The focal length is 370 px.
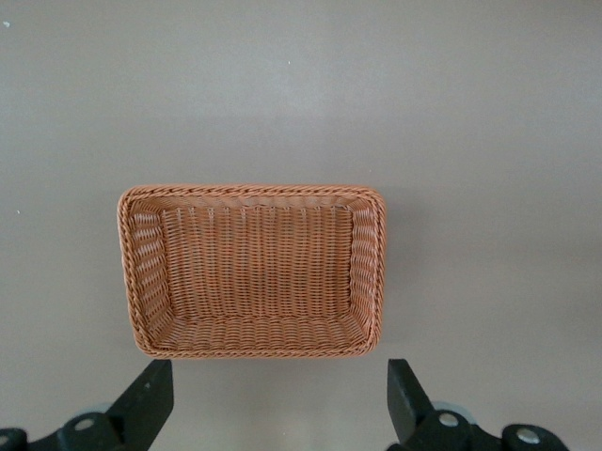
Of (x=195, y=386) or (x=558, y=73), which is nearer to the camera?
(x=558, y=73)

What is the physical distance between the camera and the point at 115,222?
0.524 m

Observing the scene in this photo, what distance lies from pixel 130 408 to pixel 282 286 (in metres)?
0.436

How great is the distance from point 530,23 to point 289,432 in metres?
0.711

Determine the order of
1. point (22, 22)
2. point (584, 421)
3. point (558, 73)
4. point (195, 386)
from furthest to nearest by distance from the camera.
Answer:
point (584, 421) > point (195, 386) > point (558, 73) > point (22, 22)

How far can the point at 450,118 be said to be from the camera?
0.505m

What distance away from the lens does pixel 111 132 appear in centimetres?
49.5

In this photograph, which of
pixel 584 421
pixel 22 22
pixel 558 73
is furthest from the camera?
pixel 584 421

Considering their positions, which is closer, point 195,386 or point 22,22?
point 22,22

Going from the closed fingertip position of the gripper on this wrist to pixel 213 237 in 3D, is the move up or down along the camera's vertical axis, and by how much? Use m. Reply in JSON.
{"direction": "up", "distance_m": 0.051}

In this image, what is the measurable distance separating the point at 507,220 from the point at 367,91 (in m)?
0.282

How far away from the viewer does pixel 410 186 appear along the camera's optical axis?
52.5 cm

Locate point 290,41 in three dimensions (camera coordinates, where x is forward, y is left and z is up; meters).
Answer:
(0.477, 0.018, 0.247)

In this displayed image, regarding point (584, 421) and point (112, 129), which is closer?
point (112, 129)

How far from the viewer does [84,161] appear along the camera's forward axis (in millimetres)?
503

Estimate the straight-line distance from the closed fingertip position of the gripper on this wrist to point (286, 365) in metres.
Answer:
0.447

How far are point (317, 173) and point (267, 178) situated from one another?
0.071 metres

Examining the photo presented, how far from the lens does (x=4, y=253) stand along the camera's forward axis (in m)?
0.529

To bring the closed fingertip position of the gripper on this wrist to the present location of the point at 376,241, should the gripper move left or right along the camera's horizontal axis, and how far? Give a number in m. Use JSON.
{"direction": "right", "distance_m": 0.106}

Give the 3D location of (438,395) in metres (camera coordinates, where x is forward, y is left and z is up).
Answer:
(0.605, -0.225, -0.277)

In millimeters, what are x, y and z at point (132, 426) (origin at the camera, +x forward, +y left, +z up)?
(116, 55, -63)

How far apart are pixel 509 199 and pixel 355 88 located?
0.279 meters

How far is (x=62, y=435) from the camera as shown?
0.099 meters

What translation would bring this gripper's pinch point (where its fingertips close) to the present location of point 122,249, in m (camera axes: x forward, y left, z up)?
(0.304, 0.224, 0.037)

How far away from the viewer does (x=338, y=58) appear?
1.584ft

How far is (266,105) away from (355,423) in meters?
0.529

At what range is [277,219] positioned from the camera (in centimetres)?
52.5
